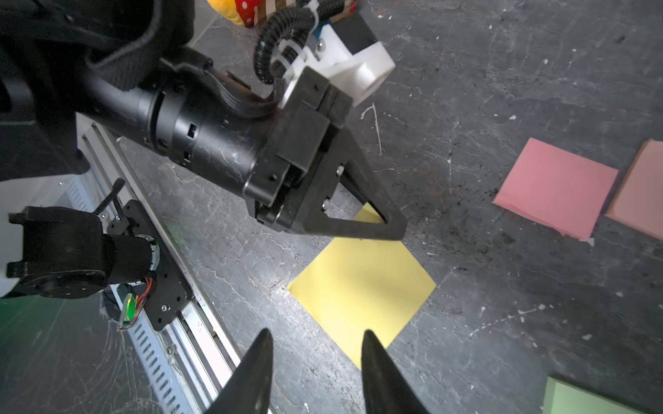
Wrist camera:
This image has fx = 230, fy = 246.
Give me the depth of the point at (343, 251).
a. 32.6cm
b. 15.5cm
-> b. 15.5cm
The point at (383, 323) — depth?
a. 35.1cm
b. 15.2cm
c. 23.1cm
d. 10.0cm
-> b. 15.2cm
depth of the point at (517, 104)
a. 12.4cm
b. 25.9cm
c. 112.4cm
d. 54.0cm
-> b. 25.9cm
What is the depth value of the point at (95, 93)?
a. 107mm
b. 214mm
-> a. 107mm
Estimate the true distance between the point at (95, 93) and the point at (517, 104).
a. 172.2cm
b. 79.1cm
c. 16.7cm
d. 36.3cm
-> d. 36.3cm
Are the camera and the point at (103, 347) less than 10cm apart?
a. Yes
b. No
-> b. No
